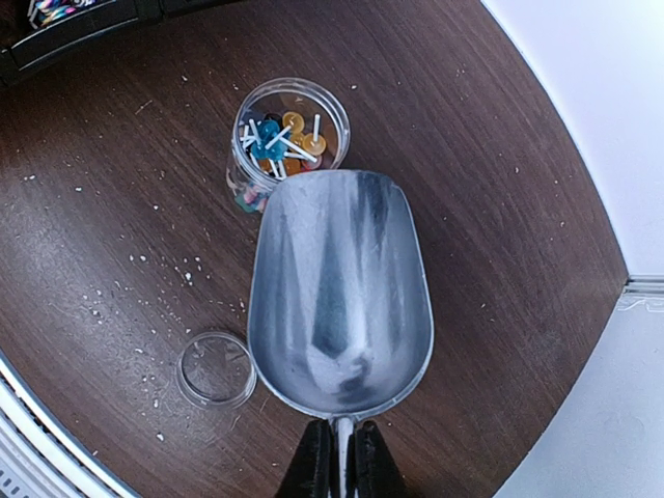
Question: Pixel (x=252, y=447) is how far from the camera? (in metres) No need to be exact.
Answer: approx. 0.27 metres

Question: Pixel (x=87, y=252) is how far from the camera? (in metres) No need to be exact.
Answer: approx. 0.23 metres

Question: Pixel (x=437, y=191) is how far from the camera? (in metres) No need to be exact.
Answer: approx. 0.35 metres

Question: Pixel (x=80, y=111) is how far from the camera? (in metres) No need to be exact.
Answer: approx. 0.23 metres

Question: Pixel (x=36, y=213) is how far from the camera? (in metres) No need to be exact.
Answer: approx. 0.22 metres

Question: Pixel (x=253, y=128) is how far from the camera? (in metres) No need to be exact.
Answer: approx. 0.20 metres

